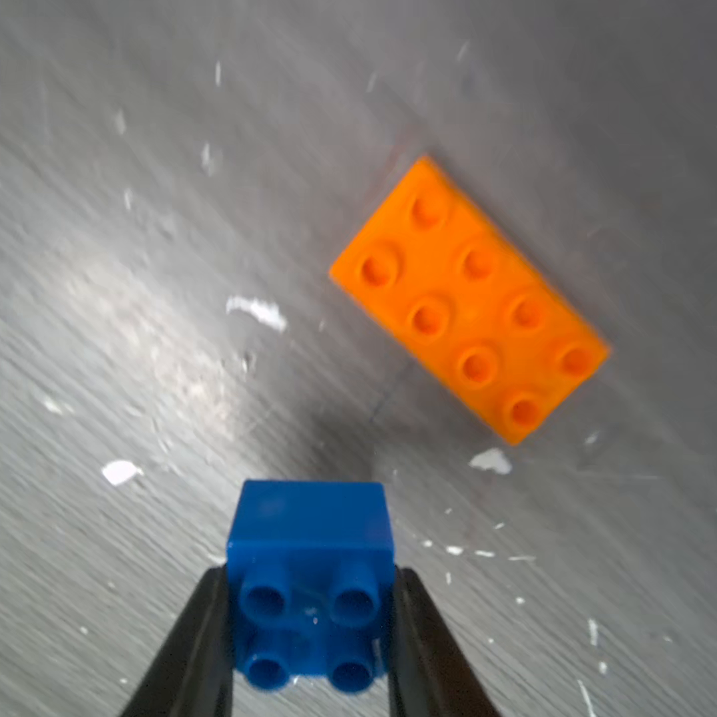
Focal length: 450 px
Camera-to-orange rectangular lego brick seen at [433, 271] range? A rough figure will do.
~10 centimeters
Does the orange rectangular lego brick seen at [433, 271] have a width larger than 6.3 centimeters? True or false?
False
The orange rectangular lego brick seen at [433, 271], length end to end? A rough figure will do.
~6 centimeters
How far is the blue brick seen at [309, 543] from where the picture was taken? A rough figure will do.
~8 centimeters
